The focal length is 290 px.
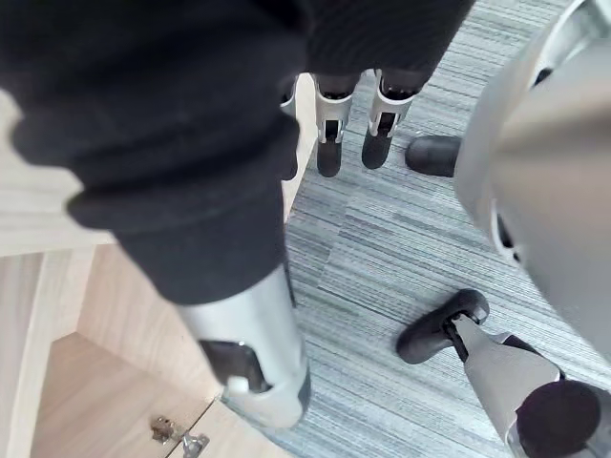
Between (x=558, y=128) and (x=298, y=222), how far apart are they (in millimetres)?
465

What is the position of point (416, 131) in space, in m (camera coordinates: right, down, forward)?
(0.224, -0.203, 0.540)

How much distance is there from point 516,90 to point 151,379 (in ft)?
2.361

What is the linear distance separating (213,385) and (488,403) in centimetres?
49.0

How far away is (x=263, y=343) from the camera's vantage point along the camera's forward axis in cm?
6.7

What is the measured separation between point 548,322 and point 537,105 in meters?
0.511

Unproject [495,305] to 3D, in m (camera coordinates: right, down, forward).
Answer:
(0.367, 0.122, 0.534)

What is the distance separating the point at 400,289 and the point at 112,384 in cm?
58.0

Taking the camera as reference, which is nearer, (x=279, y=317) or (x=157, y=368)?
(x=279, y=317)

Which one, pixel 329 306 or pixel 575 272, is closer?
pixel 575 272

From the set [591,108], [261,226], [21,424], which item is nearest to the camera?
[261,226]

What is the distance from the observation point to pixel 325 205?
58.9 cm

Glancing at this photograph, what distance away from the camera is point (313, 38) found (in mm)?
56

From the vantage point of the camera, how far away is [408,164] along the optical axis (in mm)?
544

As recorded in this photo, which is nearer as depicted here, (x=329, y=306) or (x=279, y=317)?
(x=279, y=317)

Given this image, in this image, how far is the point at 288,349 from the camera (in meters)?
0.073

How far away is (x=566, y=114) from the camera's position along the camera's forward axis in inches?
6.39

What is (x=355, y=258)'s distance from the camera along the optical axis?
58.3 cm

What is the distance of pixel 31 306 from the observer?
0.585 feet

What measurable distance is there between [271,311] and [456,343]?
1.693 feet

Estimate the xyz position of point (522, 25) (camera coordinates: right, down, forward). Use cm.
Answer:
(38.9, -37.0, 48.7)

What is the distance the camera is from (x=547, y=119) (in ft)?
0.565

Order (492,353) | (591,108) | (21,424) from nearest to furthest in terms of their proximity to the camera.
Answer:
(591,108), (21,424), (492,353)
